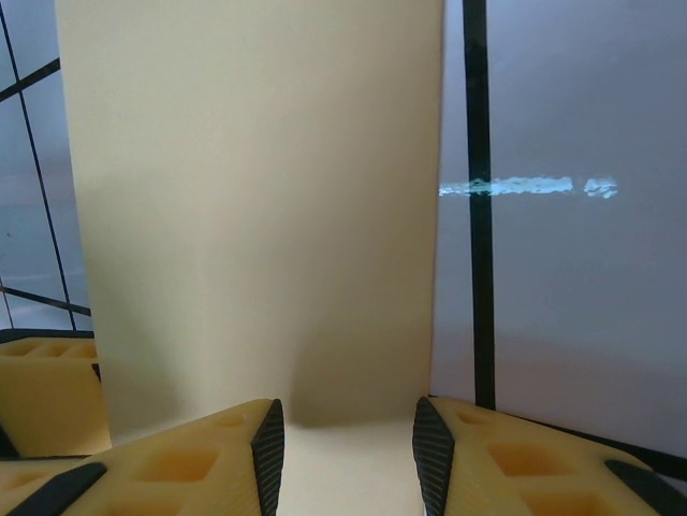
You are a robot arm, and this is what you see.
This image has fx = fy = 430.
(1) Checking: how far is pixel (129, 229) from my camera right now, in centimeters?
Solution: 11.4 cm
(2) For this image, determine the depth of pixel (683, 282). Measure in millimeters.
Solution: 61 mm
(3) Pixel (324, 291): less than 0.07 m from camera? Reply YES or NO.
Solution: NO
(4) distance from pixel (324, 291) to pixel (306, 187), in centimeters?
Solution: 2.4 cm
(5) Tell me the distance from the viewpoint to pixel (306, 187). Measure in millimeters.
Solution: 93 mm
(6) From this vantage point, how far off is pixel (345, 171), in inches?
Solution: 3.5 in
